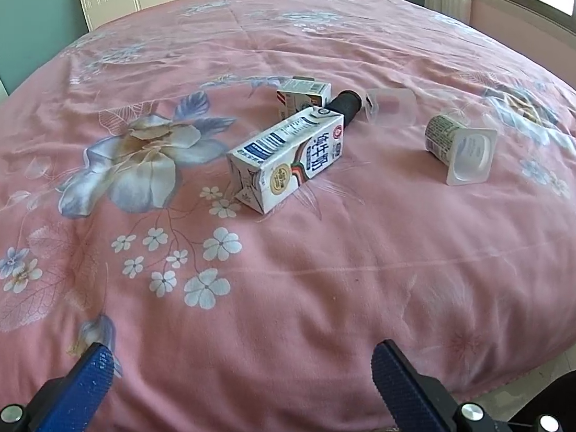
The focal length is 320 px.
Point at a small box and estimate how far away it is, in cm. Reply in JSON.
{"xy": [282, 157], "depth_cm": 23.8}
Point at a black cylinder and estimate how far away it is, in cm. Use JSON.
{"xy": [346, 103], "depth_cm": 32.6}
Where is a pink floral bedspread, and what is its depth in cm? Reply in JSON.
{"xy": [84, 219], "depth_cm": 30.7}
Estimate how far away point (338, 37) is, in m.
0.574
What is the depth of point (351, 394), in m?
0.201
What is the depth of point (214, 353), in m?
0.204
